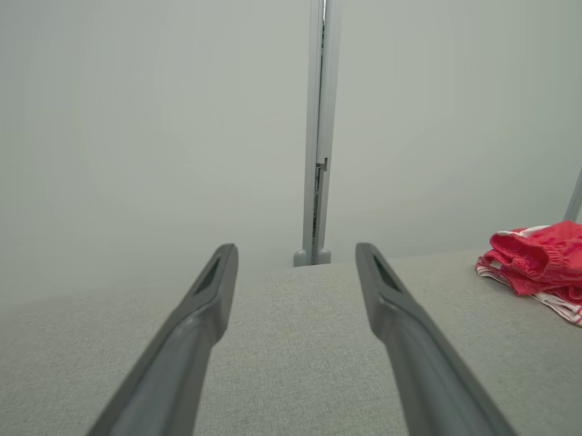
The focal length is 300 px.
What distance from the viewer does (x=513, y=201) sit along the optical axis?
986 mm

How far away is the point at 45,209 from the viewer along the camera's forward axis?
0.682 m

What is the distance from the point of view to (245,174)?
755 millimetres

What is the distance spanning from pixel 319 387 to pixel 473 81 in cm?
89.8

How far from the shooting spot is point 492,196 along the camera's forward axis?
3.138 feet

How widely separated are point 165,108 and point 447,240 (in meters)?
0.916

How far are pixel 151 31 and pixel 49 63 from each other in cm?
20.8

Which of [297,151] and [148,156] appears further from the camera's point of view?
[297,151]

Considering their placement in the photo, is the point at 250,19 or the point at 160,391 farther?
the point at 250,19

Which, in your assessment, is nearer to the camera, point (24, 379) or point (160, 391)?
point (160, 391)

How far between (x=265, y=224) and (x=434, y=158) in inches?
20.82

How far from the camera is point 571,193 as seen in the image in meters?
1.037

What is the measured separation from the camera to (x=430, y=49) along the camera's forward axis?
0.748 meters

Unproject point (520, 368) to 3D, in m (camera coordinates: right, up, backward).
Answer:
(0.232, -0.153, -0.277)

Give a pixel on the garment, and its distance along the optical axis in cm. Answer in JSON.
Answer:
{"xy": [567, 273], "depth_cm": 35.7}

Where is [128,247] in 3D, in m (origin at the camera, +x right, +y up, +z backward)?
(-0.410, -0.076, -0.753)

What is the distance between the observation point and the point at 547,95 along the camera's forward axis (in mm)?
872

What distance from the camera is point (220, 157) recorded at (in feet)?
2.389
